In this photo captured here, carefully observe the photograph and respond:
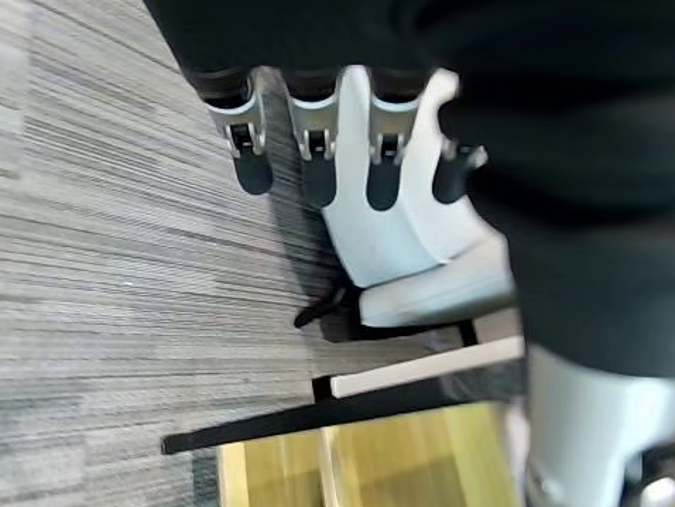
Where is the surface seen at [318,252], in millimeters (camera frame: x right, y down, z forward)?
(-35, -2, 848)

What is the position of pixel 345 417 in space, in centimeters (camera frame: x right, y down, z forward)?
(0.7, 14.7, 38.9)

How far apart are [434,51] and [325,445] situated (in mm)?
364

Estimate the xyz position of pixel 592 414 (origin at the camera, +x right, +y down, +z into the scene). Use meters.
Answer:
(0.038, 0.024, 0.061)

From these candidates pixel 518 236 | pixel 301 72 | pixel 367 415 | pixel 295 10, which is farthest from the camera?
pixel 367 415

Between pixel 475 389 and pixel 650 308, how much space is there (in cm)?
26.6

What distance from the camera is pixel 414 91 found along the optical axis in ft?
0.40

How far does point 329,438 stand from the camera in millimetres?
371

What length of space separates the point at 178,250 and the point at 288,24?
26.37 inches

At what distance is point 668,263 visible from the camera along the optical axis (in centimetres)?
3.6

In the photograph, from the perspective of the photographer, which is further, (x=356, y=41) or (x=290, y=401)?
(x=290, y=401)

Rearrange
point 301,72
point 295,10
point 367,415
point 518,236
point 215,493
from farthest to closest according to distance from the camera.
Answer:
1. point 215,493
2. point 367,415
3. point 301,72
4. point 295,10
5. point 518,236

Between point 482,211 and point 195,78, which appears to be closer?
point 482,211

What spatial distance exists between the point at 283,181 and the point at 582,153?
0.84 meters

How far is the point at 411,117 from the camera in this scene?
14.3 centimetres

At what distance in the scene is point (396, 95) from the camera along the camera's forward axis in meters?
0.12

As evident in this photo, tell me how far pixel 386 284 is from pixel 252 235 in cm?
25.0

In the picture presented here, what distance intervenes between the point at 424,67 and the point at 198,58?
0.05 meters

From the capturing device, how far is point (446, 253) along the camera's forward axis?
58.4 cm

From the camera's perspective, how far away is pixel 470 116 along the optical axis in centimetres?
5.6

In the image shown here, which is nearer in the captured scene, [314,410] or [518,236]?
[518,236]

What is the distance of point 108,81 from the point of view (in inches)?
29.22

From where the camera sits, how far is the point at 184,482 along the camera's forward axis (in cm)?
58.1
